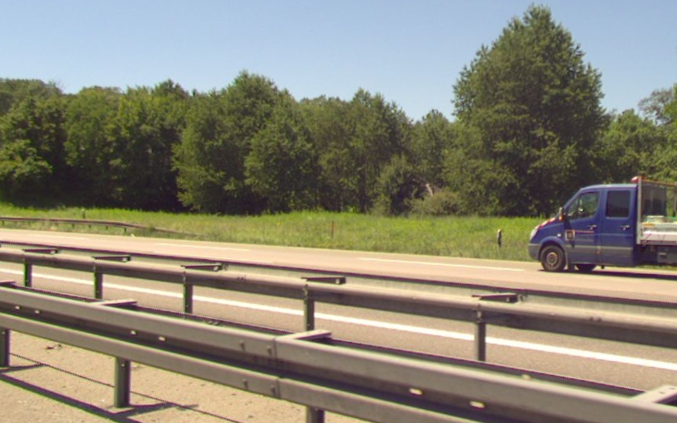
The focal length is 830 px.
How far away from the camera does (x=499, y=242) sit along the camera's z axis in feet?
108

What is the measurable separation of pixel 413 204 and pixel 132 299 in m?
51.5

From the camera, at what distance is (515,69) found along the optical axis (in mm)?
54187

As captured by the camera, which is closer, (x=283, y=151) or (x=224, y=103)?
(x=283, y=151)

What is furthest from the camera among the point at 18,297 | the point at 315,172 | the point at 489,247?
the point at 315,172

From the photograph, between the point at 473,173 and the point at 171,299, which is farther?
the point at 473,173

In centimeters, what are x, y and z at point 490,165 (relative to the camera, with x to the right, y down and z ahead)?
(999, -290, 5330)

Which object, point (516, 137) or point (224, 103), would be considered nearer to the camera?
point (516, 137)

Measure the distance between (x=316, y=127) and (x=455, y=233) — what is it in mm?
42254

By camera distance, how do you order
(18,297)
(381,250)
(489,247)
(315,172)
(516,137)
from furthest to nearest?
(315,172) → (516,137) → (381,250) → (489,247) → (18,297)

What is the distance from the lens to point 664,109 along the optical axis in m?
29.2

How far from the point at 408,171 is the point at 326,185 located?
1459 cm

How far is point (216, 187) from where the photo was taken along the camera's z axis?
8073 cm

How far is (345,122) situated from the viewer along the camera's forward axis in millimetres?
79199

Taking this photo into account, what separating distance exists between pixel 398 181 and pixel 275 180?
1338cm

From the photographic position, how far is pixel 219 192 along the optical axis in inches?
3063

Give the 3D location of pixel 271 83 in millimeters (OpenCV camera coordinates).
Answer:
(-6278, -11917, 79399)

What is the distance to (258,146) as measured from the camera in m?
72.9

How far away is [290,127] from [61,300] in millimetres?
62444

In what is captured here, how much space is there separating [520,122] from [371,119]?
26548mm

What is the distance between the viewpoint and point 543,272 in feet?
72.4

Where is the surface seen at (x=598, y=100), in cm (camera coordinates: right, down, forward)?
(1736, -718, 5343)

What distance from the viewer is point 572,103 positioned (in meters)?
53.1
